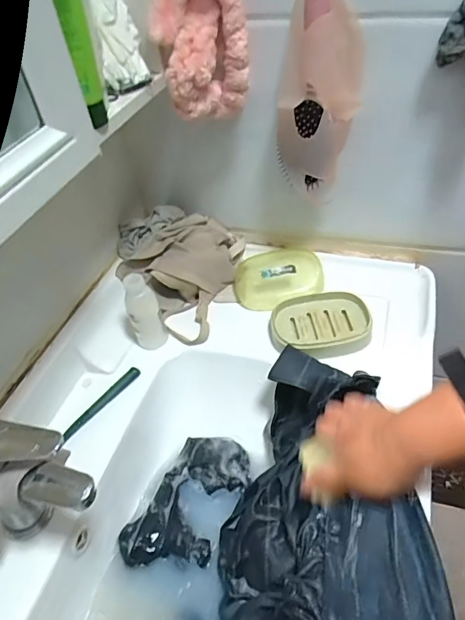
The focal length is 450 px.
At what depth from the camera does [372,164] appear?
613 millimetres

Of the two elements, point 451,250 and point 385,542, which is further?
point 451,250

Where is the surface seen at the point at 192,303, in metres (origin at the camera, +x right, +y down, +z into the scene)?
(-0.059, -0.011, 0.683)

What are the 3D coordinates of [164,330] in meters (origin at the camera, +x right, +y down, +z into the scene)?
(-0.094, 0.029, 0.632)

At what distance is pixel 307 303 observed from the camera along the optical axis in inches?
24.86

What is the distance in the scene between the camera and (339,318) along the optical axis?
61.6cm

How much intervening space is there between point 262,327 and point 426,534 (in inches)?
12.56

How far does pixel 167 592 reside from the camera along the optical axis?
50.1 centimetres

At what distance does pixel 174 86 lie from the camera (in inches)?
19.06

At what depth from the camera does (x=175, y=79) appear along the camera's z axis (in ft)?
1.566

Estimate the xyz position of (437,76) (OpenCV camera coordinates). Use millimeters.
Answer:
(223, -253, 470)

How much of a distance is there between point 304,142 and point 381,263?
0.240m

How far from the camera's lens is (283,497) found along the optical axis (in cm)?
51.0

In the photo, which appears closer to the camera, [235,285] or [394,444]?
[394,444]

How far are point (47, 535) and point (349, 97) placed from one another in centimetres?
57.8

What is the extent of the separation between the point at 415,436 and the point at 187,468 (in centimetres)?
30.8

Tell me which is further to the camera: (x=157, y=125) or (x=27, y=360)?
(x=157, y=125)

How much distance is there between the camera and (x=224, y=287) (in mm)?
690

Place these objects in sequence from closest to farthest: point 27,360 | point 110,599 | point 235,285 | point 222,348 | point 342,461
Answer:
point 342,461 → point 110,599 → point 27,360 → point 222,348 → point 235,285

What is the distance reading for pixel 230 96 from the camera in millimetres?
521

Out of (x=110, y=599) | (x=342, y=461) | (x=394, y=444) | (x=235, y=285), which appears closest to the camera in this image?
(x=394, y=444)

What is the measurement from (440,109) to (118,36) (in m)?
0.360

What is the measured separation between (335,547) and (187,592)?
175 millimetres
